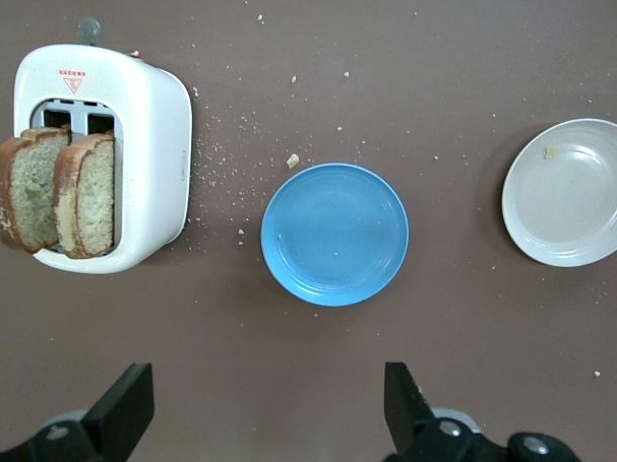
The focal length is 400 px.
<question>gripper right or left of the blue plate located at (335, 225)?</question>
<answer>Left</answer>
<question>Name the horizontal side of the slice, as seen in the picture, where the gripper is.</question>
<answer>Right</answer>
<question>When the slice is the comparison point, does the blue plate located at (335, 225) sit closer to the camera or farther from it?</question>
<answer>Farther</answer>
